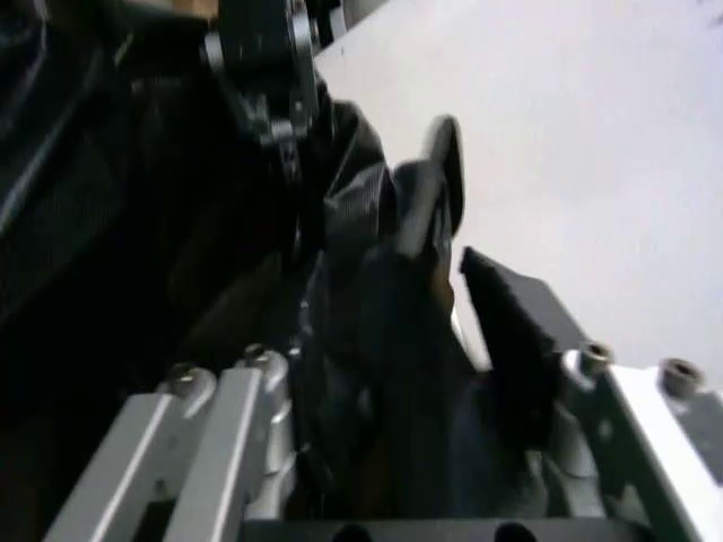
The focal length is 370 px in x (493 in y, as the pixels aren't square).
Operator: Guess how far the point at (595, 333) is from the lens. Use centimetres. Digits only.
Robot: 43.5
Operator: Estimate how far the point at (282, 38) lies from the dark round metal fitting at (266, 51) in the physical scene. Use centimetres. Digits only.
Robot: 0.7
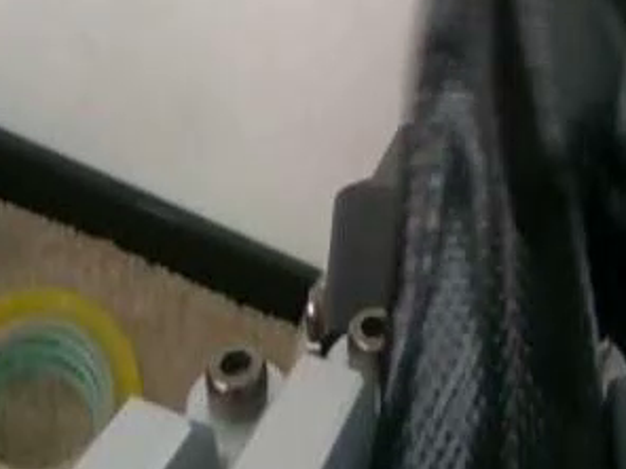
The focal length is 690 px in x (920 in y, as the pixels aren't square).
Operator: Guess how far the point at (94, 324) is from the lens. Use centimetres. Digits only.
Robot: 47.7
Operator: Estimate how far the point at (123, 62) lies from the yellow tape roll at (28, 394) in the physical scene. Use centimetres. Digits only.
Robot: 19.0
